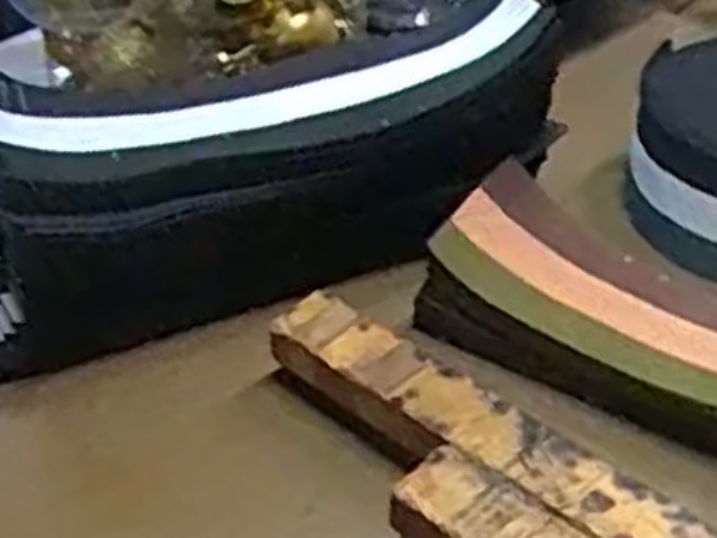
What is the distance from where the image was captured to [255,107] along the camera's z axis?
62.2cm

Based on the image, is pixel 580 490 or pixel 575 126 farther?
pixel 575 126

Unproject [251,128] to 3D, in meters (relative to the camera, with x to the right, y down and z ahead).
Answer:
(-0.054, -0.072, 0.617)

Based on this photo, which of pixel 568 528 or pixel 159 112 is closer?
pixel 568 528

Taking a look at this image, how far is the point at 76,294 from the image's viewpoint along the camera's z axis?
62.7cm

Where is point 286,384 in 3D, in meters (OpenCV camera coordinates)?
(-0.036, 0.058, 0.603)

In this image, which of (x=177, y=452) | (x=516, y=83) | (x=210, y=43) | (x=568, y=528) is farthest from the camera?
(x=210, y=43)

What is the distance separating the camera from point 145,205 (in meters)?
0.592

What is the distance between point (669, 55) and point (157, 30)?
0.318 meters

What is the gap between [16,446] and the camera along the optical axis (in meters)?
0.579

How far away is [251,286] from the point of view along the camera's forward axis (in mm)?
660

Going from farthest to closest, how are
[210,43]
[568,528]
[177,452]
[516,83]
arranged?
[210,43] > [516,83] > [177,452] > [568,528]

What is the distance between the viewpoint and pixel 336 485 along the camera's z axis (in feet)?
1.830

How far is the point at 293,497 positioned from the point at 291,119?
0.199 metres

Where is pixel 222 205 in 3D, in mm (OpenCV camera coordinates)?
(-68, -32, 608)

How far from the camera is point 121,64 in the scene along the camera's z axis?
790mm

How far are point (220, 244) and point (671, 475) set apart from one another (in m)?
0.251

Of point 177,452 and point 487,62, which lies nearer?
point 177,452

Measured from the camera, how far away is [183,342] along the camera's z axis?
2.094ft

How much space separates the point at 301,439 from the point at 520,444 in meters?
0.115

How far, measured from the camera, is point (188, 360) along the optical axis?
0.623 m

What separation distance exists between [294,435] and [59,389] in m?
0.126

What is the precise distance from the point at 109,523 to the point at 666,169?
358 mm
